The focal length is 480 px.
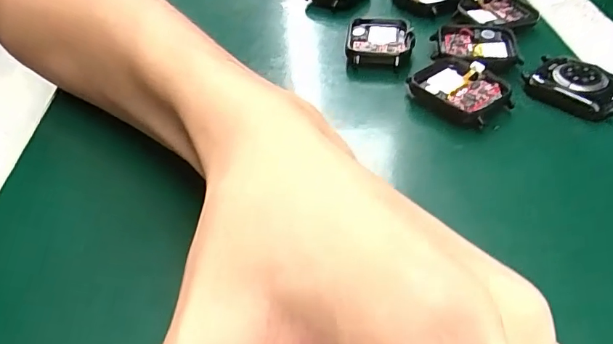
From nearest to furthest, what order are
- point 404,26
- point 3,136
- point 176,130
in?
point 176,130 < point 404,26 < point 3,136

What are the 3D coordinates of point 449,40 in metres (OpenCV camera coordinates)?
(0.084, -0.077, 0.280)

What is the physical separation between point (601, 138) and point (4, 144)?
1667mm

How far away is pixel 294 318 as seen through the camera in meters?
0.107

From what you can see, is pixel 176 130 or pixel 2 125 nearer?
pixel 176 130

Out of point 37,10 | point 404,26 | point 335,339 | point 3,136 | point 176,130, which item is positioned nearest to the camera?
point 335,339

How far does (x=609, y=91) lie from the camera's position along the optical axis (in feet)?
0.772

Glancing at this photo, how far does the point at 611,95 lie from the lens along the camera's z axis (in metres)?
0.234

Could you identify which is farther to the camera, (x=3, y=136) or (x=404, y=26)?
(x=3, y=136)

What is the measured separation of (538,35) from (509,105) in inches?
3.46

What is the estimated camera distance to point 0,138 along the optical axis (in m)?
1.502

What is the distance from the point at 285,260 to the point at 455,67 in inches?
7.13

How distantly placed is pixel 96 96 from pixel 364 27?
159mm

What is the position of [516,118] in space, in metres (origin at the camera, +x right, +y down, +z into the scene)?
(0.108, -0.027, 0.246)

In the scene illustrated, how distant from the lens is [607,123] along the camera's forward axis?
0.766 ft

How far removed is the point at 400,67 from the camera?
0.880 feet

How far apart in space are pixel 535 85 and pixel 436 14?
0.089 metres

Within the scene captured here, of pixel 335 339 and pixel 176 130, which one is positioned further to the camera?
pixel 176 130

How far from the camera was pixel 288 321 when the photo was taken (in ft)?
0.354

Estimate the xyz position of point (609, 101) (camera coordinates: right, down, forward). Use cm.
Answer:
(14.7, -3.4, 23.2)

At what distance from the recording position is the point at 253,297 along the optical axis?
0.112m

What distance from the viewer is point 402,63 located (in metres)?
0.269

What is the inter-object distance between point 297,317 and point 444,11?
10.21 inches
